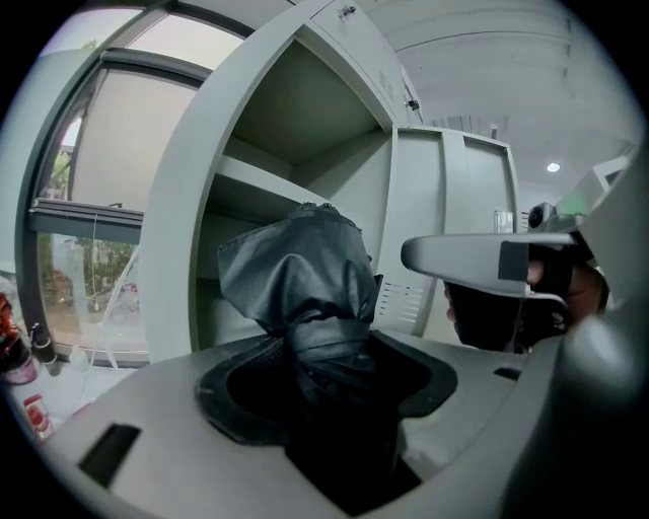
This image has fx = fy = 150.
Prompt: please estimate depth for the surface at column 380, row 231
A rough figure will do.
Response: 27 cm.

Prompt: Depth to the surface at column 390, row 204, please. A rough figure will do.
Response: 24 cm.

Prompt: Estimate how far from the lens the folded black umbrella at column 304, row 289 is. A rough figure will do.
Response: 9 cm.

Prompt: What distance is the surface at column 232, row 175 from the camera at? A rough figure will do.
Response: 13 cm.

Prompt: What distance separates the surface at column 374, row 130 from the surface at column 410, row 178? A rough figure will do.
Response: 17 cm.

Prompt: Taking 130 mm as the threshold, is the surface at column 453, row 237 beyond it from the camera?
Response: No.

